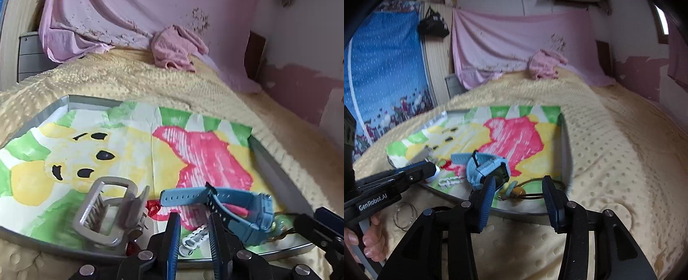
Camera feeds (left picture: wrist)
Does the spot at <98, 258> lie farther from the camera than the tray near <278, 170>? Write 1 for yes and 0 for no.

0

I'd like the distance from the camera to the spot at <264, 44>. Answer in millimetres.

1472 millimetres

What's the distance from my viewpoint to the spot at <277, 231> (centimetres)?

15.8 centimetres

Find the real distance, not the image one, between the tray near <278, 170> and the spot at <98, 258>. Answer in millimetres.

269 millimetres

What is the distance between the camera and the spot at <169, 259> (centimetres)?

6.7 centimetres

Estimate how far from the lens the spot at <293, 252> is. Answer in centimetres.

13.7 centimetres

